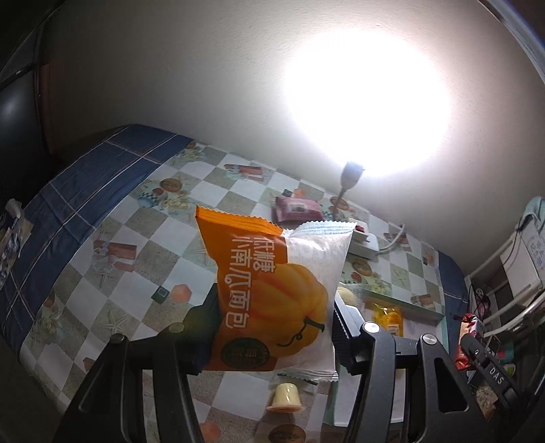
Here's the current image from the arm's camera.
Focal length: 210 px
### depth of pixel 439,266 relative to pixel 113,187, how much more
13.4 cm more distance.

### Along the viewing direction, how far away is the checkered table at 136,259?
The depth is 28.2 cm.

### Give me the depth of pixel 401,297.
That's 37.5 cm.

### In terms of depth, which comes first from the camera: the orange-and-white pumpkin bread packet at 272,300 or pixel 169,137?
The orange-and-white pumpkin bread packet at 272,300, it seems.

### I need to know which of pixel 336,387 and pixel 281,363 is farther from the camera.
My answer is pixel 336,387.

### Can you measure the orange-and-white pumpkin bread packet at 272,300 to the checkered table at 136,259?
I get 29.4 cm.

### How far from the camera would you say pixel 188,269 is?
30.2 cm.

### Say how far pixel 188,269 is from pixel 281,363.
25.4 cm or so.

